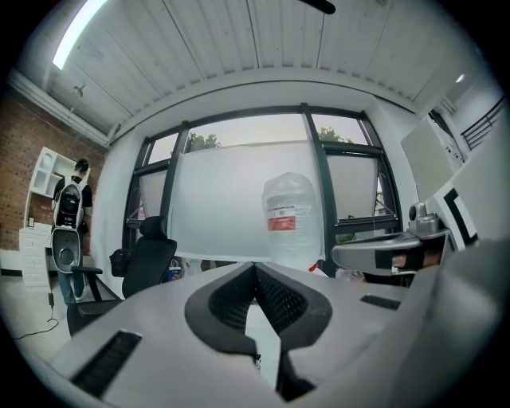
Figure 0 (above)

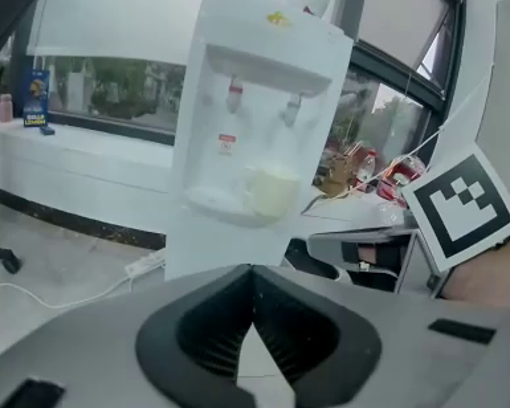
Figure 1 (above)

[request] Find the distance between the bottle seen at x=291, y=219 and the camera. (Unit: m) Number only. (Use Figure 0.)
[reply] 0.48
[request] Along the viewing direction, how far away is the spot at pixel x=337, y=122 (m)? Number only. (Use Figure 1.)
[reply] 1.10
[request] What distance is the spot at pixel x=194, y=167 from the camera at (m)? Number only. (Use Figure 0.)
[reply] 1.34
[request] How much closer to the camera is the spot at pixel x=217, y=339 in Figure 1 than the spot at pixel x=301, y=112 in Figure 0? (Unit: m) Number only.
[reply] 1.19
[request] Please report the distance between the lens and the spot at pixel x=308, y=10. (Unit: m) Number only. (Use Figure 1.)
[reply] 0.30
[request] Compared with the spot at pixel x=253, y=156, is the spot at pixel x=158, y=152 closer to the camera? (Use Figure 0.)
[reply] nope
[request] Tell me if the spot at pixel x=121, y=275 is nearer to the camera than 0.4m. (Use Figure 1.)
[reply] nope
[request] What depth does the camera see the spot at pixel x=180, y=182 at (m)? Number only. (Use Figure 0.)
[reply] 1.33
